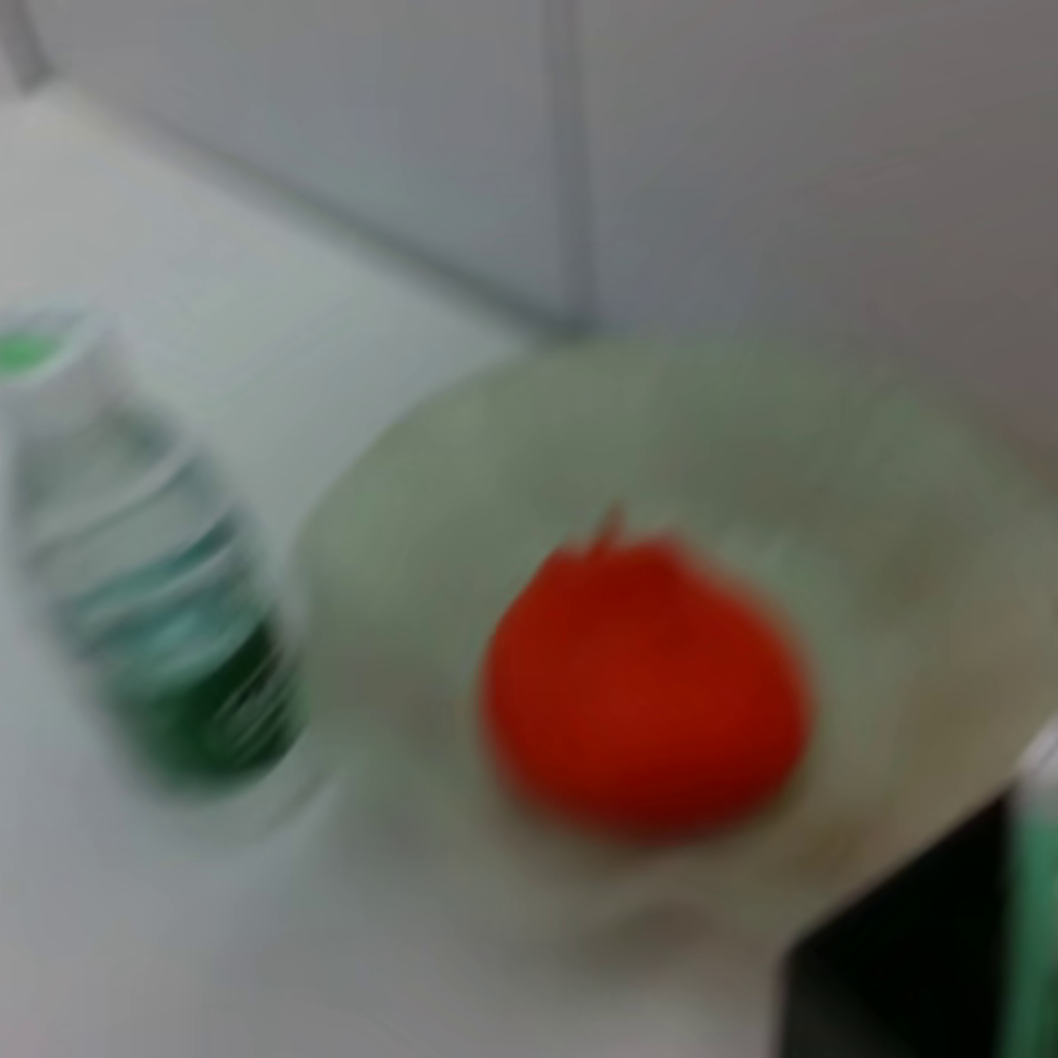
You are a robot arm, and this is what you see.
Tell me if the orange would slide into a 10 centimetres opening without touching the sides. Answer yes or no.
yes
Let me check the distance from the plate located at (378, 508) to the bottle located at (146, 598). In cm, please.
The distance separating the plate and the bottle is roughly 9.4 centimetres.
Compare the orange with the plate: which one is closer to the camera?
Measured from the camera, the closer of the orange and the plate is the orange.
